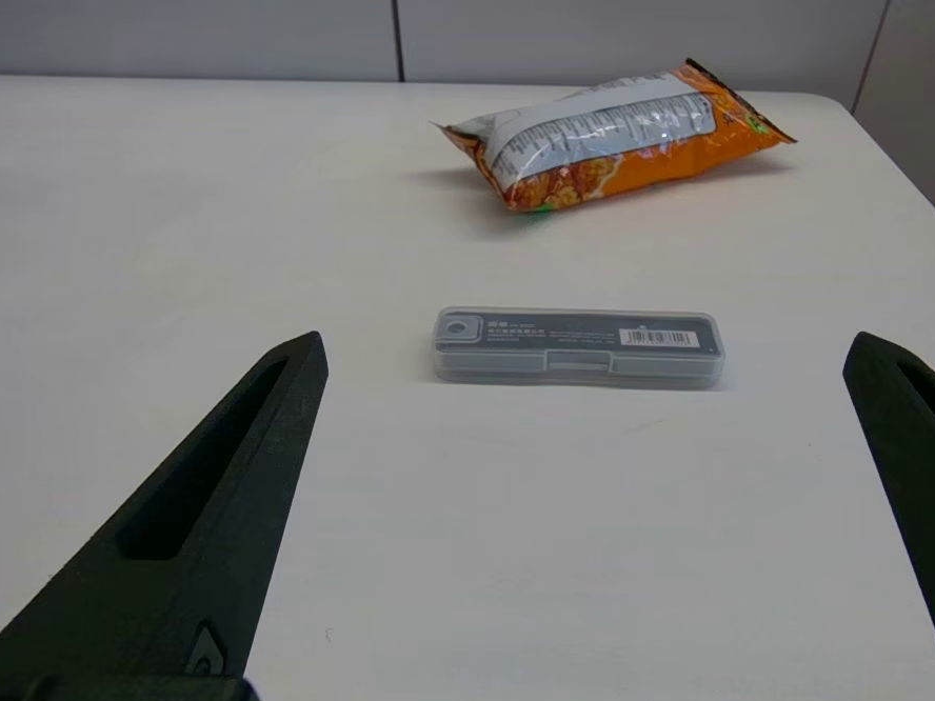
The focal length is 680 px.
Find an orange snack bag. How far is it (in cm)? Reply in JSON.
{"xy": [615, 131], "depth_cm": 44.3}
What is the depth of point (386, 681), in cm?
23.2
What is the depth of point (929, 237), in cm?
44.4
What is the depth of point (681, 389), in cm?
33.4
